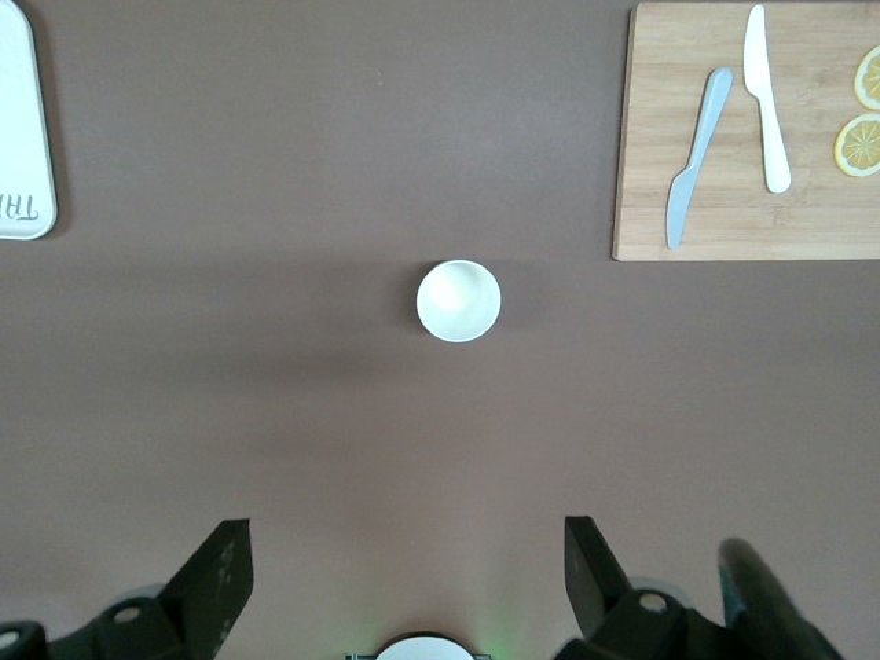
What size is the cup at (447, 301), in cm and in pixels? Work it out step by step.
Physical size: about 8.2 cm
Edges: (417, 301), (501, 301)
Size in the image = 501 - 417 = 84 px
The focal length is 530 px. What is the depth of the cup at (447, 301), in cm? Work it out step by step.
Depth = focal length * physical size / size in the image = 530 * 8.2 / 84 = 51.7 cm
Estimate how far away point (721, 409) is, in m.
0.612
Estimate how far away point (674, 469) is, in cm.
63.0
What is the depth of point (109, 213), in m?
0.531
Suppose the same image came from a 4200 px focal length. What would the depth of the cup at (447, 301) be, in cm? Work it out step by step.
Depth = focal length * physical size / size in the image = 4200 * 8.2 / 84 = 410.0 cm
